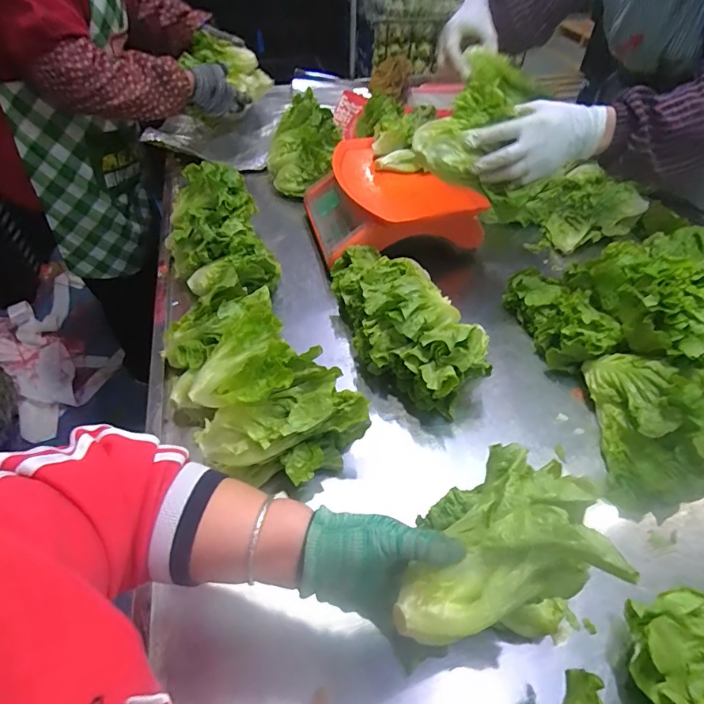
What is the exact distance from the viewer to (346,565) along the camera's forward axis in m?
0.325

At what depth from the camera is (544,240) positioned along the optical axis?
0.914 metres

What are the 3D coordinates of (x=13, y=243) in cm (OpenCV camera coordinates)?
(-148.7, -47.7, 198.4)

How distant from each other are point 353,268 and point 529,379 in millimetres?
324

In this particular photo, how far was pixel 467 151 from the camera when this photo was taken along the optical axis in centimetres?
61.9

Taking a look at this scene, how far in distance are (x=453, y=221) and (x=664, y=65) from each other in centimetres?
46.6

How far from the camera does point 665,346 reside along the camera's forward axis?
1.838ft

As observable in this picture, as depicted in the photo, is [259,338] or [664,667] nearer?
[664,667]

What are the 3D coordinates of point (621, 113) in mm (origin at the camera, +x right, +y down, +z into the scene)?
(356, -315, 598)

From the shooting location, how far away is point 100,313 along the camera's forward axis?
1.727 meters

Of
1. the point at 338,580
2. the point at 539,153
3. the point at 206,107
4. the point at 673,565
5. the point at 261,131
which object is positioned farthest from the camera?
the point at 261,131

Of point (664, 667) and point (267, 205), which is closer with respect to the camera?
point (664, 667)

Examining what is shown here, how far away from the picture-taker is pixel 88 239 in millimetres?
1150

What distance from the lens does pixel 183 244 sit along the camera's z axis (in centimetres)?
75.4

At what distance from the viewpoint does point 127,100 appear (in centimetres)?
88.5

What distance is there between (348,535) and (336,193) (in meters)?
0.706

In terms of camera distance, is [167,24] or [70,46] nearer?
[70,46]

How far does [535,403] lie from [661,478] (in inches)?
6.60

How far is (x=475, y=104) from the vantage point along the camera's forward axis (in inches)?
24.29

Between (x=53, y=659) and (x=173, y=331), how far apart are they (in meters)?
0.485

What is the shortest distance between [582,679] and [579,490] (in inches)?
6.54

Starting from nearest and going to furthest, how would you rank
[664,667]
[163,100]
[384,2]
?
[664,667] < [163,100] < [384,2]

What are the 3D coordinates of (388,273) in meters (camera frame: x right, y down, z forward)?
(0.057, -0.122, 0.698)
